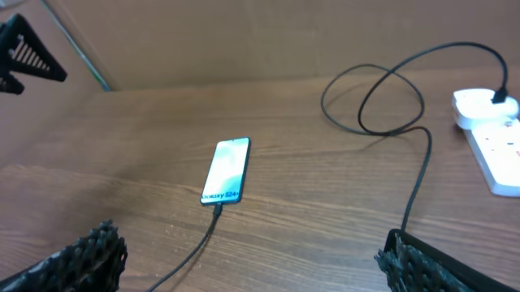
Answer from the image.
[request] Does reaching the phone mean moving the hand left or right?
[reply] left
[request] i need the depth for the phone
Use mm.
[reply] 468
